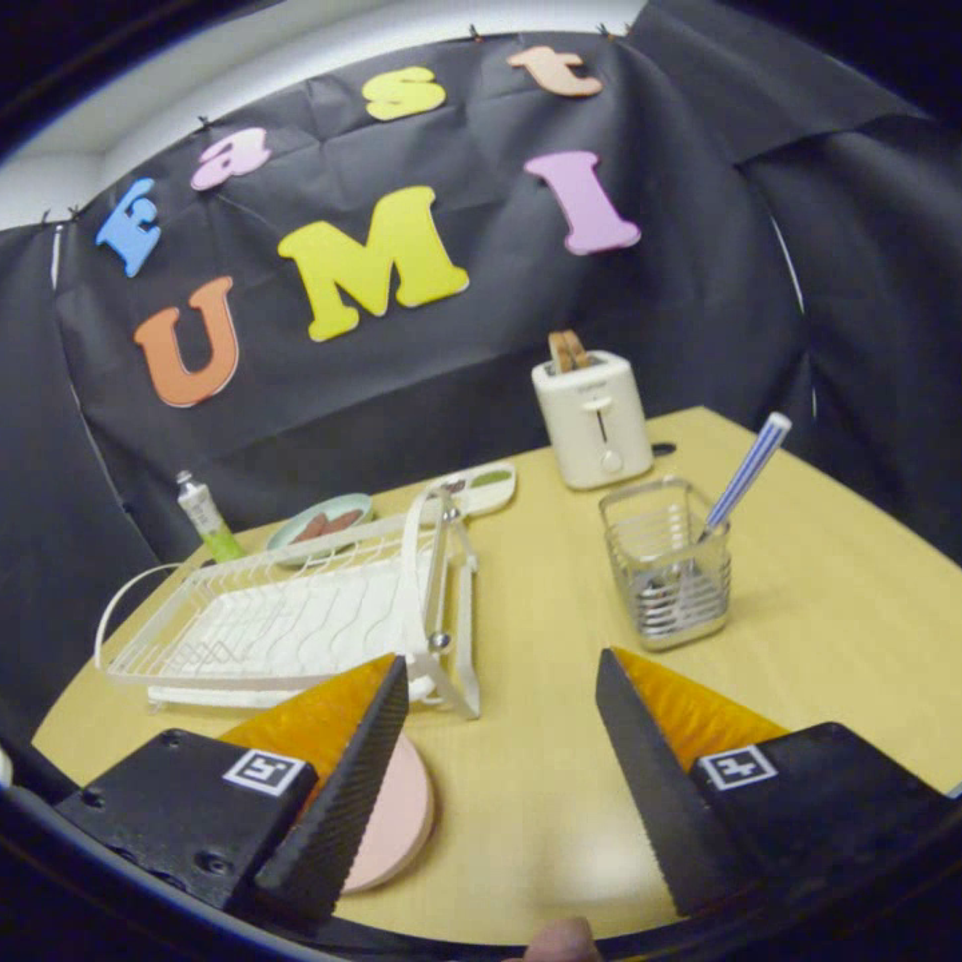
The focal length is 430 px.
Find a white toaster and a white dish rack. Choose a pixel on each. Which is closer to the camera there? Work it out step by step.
White toaster: pixel (588, 398), depth ≈ 48.2 cm
White dish rack: pixel (267, 625), depth ≈ 42.3 cm
Comparison: 42.3 < 48.2
Answer: white dish rack
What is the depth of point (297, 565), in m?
0.595
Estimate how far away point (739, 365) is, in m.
0.752
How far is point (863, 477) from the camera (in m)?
0.664
